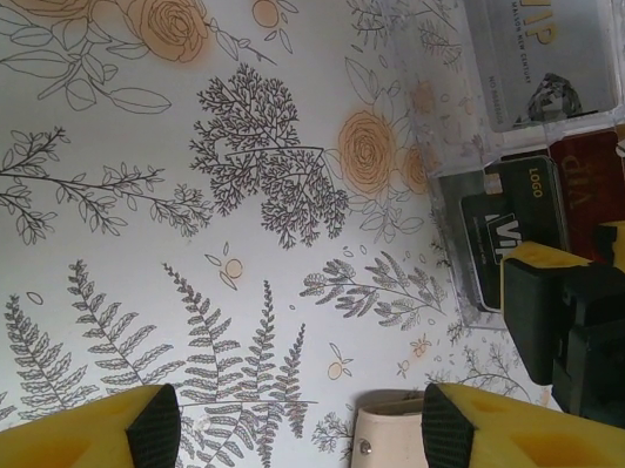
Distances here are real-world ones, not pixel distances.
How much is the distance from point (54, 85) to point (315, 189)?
about 10.7 cm

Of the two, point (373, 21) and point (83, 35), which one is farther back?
point (373, 21)

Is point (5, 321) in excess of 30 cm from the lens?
no

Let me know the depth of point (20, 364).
about 12.7 cm

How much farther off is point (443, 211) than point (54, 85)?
about 13.2 cm

